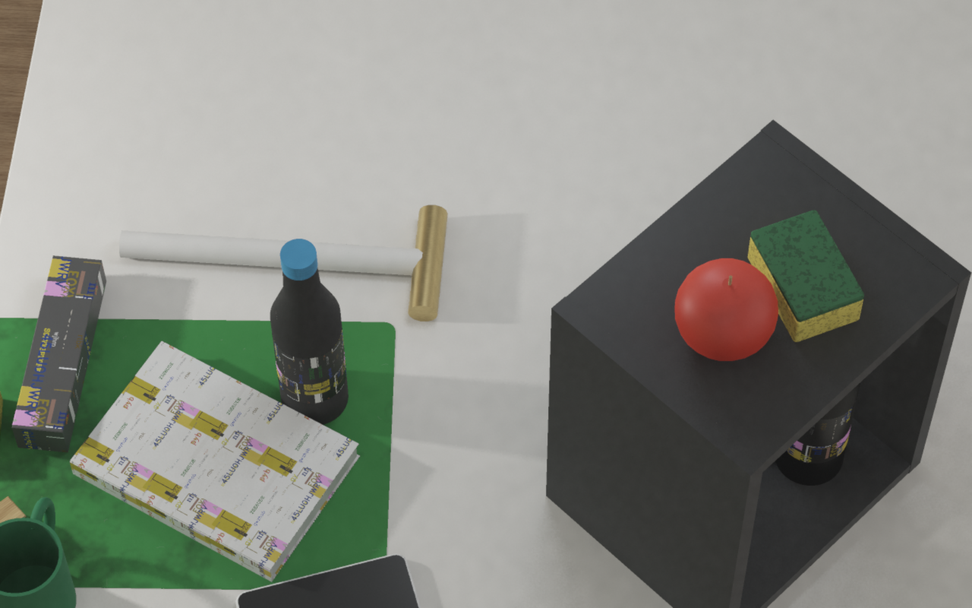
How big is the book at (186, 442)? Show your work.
Real size ≈ 20.9 cm
Edges: (114, 403), (318, 514)
Size in pixels = √((318 - 114)² + (514 - 403)²) = 232 px
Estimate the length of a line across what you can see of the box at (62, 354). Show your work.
Real size ≈ 5.1 cm
Edges: (31, 347), (88, 360)
Size in pixels = √((88 - 31)² + (360 - 347)²) = 58 px
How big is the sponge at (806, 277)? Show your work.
Real size ≈ 9.3 cm
Edges: (776, 223), (834, 328)
Size in pixels = √((834 - 776)² + (328 - 223)²) = 120 px
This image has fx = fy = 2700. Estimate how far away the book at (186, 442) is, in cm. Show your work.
Depth = focal length · real size / size in pixels = 2700 · 20.9 / 232 = 243.2 cm
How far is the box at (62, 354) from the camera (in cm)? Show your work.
Depth = focal length · real size / size in pixels = 2700 · 5.1 / 58 = 237.4 cm
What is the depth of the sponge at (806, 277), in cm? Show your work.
Depth = focal length · real size / size in pixels = 2700 · 9.3 / 120 = 209.3 cm
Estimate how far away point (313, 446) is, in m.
2.350
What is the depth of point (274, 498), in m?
2.323
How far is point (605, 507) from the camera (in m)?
2.263
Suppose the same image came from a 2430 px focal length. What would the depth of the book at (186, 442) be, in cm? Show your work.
Depth = focal length · real size / size in pixels = 2430 · 20.9 / 232 = 218.9 cm
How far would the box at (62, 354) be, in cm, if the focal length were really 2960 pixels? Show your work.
Depth = focal length · real size / size in pixels = 2960 · 5.1 / 58 = 260.3 cm
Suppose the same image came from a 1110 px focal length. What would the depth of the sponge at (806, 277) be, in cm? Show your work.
Depth = focal length · real size / size in pixels = 1110 · 9.3 / 120 = 86.0 cm
